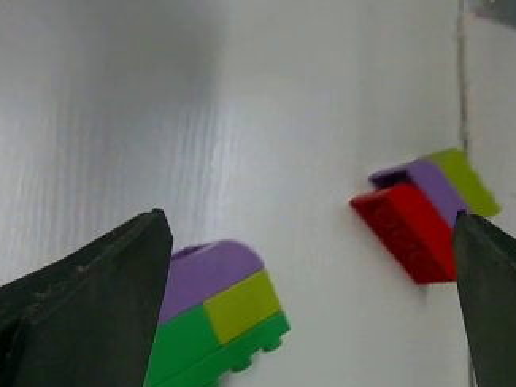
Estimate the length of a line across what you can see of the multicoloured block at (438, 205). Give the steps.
Actual size ≈ 6.5 cm
Edges: (388, 248), (476, 175)
Size in the image = √((476 − 388)² + (248 − 175)²) = 114 px
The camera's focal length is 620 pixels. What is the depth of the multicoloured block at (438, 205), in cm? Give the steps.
Depth = focal length × actual size / size in the image = 620 × 6.5 / 114 = 35.4 cm
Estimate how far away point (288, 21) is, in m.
0.335
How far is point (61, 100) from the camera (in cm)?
25.8
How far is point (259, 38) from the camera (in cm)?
32.1
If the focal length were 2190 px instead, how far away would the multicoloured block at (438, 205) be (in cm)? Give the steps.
Depth = focal length × actual size / size in the image = 2190 × 6.5 / 114 = 124.9 cm
